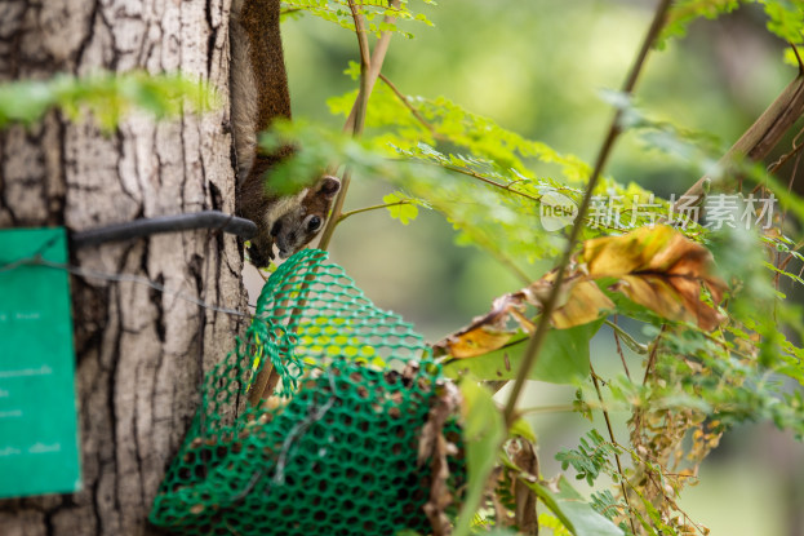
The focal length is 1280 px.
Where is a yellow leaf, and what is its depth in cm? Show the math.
Position in the image: (658, 273)
Opposite edges: (586, 242), (720, 300)
Size in pixels = sqrt((720 - 586)^2 + (300 - 242)^2) = 146 px
True size ≈ 12.9 cm
Distance from the camera = focal length * true size / size in pixels = 1280 * 12.9 / 146 = 113.1 cm
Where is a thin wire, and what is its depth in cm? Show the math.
Position in the image: (141, 280)
Opposite edges: (32, 260), (252, 317)
Size in pixels = sqrt((252 - 32)^2 + (317 - 260)^2) = 227 px
True size ≈ 18.5 cm
Distance from the camera = focal length * true size / size in pixels = 1280 * 18.5 / 227 = 104.3 cm
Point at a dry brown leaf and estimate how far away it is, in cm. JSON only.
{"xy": [439, 459], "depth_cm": 101.2}
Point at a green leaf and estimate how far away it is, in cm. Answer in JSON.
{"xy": [48, 96], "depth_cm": 81.0}
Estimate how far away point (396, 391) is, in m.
1.069
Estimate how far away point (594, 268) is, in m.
1.135
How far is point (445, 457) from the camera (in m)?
1.018
